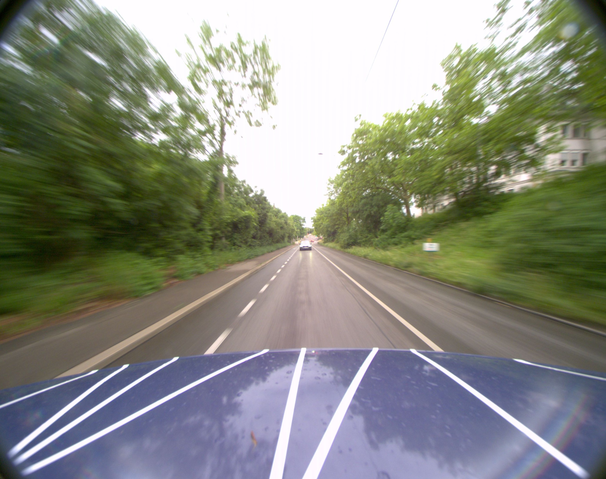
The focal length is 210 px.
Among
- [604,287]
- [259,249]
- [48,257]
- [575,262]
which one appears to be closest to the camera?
[604,287]

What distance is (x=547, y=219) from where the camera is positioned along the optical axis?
6410mm

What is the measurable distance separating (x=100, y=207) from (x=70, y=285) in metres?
2.59

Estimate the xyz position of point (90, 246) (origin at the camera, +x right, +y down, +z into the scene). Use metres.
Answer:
(-6.83, 0.16, 6.82)

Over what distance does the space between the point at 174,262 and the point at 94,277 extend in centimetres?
329

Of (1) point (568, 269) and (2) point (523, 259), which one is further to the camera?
(2) point (523, 259)

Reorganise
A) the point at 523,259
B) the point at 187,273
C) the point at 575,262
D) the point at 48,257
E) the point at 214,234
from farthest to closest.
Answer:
the point at 214,234 > the point at 187,273 > the point at 523,259 > the point at 48,257 > the point at 575,262

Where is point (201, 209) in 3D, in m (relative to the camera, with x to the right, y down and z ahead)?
(-6.17, -1.91, 12.76)

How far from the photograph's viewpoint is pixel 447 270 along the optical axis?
8.47 meters

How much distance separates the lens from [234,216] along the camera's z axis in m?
14.6

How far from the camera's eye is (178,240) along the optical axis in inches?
358

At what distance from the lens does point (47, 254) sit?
5.40 m

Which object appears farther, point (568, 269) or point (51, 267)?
point (51, 267)

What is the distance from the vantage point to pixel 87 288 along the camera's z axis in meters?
5.54

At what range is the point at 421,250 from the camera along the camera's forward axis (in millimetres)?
12325

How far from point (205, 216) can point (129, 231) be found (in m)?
3.70

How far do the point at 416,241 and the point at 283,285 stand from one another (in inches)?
446

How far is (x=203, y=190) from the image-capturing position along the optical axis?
12.8m

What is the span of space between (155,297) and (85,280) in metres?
1.74

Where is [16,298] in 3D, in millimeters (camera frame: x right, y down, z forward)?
(-5635, 1114, 4171)

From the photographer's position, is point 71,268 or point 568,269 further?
point 71,268

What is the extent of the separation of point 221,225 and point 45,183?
8483 millimetres

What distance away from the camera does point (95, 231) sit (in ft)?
24.5
